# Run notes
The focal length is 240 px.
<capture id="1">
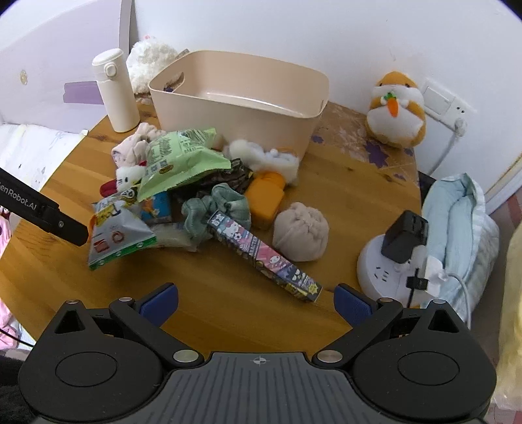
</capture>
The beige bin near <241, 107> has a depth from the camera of 0.299 metres.
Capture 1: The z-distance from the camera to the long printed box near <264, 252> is 0.288 metres.
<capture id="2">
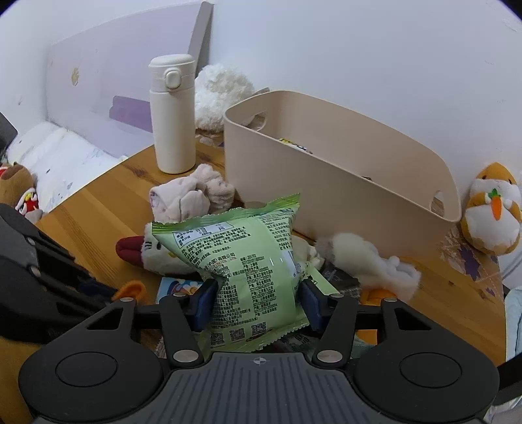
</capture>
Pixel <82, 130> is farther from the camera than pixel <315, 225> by 0.574 metres.
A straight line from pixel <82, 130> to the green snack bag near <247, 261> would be 1.167 metres long.
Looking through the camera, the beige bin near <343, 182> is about 0.206 metres away.
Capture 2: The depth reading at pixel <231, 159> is 0.272 metres.
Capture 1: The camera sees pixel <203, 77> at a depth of 0.456 metres.
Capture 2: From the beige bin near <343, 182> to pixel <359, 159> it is 0.201 metres.
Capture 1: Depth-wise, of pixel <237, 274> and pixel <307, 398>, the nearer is pixel <307, 398>.
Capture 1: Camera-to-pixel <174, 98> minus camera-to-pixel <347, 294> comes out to 0.200 metres.
